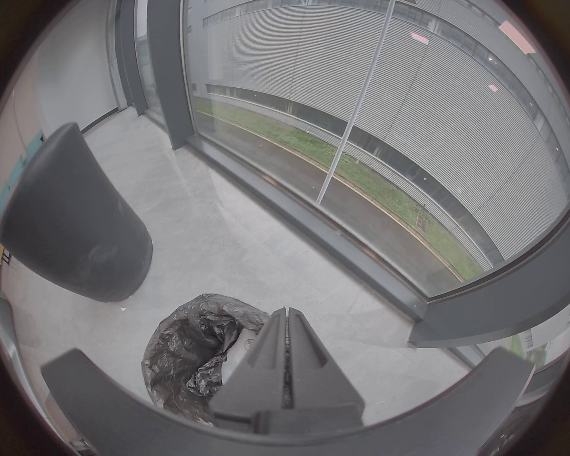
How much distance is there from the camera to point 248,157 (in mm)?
616

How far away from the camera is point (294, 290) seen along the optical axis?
0.435 metres

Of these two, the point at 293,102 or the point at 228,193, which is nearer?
the point at 293,102

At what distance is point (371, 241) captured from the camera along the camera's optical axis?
456 millimetres

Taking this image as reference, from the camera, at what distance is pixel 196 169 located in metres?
0.654

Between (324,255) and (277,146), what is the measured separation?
396mm

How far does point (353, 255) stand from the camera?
0.460 metres

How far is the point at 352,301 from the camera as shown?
431mm

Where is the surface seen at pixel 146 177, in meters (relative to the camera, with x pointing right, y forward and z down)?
(-0.708, 0.609, -0.269)

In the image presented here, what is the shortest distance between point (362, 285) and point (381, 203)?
269 millimetres

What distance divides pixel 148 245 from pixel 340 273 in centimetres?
62.9

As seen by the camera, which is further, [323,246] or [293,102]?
[323,246]

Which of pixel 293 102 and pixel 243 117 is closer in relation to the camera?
pixel 293 102

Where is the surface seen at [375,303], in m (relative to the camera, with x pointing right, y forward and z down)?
(0.296, 0.429, 0.241)

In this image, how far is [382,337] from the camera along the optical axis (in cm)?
37.4

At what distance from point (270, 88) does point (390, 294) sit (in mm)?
724

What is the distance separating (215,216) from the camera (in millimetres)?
532

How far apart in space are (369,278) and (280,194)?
0.414m

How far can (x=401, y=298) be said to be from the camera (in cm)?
39.7

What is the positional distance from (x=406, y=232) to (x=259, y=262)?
433 mm

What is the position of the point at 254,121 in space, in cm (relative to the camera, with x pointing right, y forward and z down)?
(-10.4, 47.0, -37.8)
